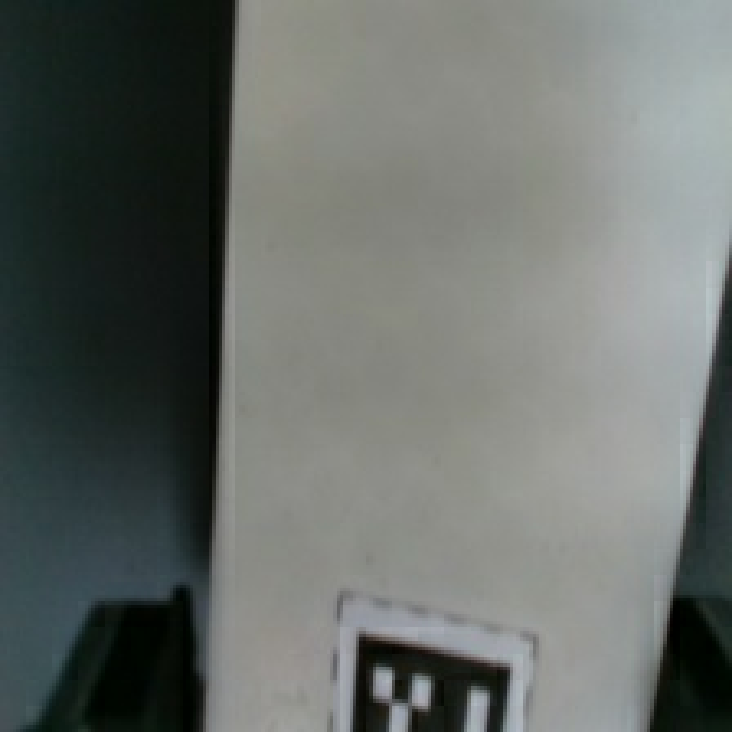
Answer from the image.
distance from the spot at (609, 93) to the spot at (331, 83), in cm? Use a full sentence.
The vector from the spot at (609, 93) to the spot at (331, 83) has a length of 3 cm.

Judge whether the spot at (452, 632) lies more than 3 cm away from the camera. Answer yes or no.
Yes.

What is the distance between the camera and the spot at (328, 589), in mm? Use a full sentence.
The spot at (328, 589) has a depth from the camera of 66 mm.

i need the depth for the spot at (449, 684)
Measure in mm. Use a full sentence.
Seen from the camera, the spot at (449, 684) lies at a depth of 67 mm.

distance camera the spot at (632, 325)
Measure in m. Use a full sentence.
In this image, the depth of the spot at (632, 325) is roughly 0.06 m.

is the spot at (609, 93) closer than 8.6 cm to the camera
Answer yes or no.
Yes.

